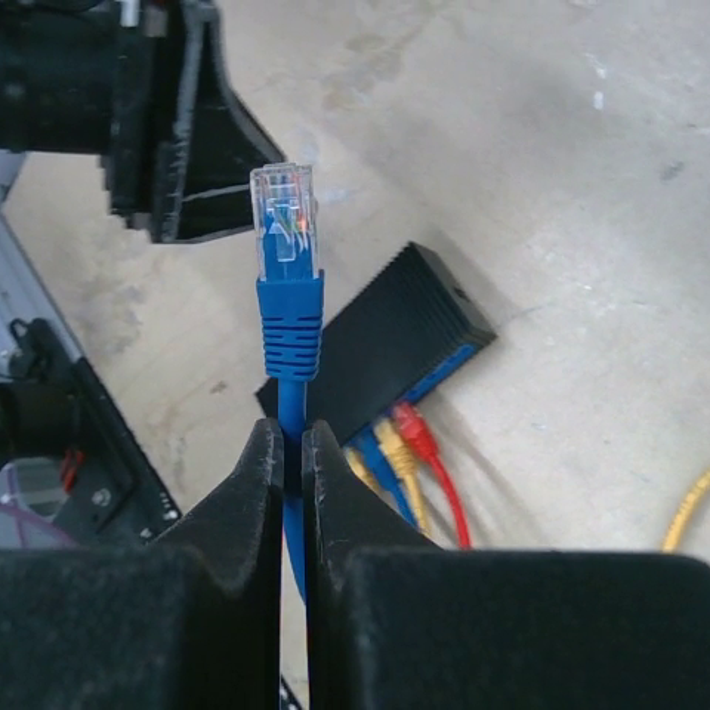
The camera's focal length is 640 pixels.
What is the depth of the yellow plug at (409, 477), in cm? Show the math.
Physical size ≈ 5.5 cm
Edges: (381, 419), (425, 510)
Size in pixels = √((425 − 381)² + (510 − 419)²) = 101 px
Distance from the camera = focal length × physical size ÷ size in pixels = 640 × 5.5 ÷ 101 = 34.9 cm
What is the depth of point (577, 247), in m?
0.33
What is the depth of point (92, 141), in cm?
25.9
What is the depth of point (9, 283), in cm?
63.4
